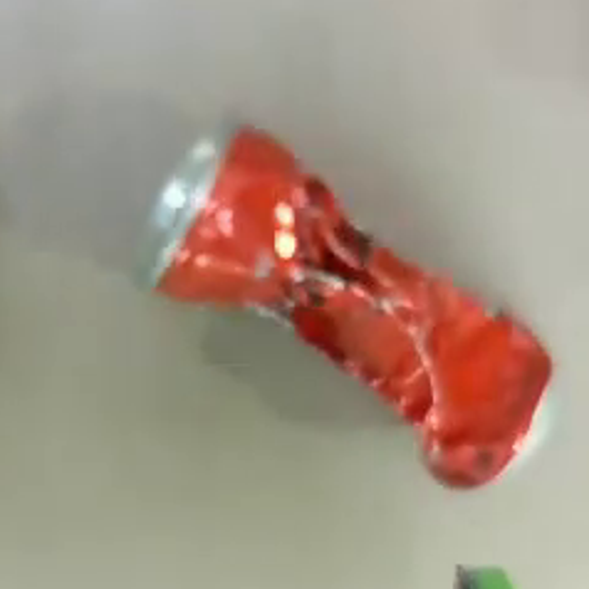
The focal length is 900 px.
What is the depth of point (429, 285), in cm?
23.3
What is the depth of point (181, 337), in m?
0.276
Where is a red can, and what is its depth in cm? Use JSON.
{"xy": [352, 305], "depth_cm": 22.6}
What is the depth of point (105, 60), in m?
0.244
